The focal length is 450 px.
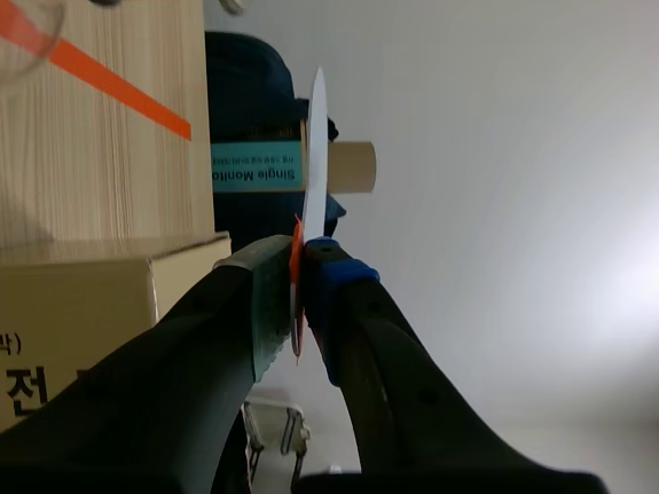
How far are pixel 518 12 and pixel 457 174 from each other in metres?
0.43

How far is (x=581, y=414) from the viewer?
226.5 cm

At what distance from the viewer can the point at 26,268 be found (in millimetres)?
169

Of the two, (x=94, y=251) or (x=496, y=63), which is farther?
(x=496, y=63)

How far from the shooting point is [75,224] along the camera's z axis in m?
0.29

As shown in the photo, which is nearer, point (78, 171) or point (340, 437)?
point (78, 171)

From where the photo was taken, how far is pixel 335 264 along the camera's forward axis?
0.11 m

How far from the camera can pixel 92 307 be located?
0.550ft

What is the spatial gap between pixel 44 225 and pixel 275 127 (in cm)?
41.0

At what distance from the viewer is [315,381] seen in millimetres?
2111

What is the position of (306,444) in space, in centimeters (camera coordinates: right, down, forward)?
(-12.8, 111.3, 253.6)

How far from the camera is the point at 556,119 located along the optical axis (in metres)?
1.14

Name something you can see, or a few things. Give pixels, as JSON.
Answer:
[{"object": "paddle", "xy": [313, 141]}]

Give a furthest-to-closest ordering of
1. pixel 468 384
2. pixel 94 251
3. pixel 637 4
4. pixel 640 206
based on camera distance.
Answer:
pixel 468 384, pixel 640 206, pixel 637 4, pixel 94 251

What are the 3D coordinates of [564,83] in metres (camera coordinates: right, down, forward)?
(0.580, -0.405, 1.077)

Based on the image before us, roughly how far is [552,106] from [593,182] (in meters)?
0.29

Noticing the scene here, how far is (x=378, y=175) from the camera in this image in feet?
4.18

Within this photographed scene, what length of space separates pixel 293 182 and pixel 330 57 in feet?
1.87
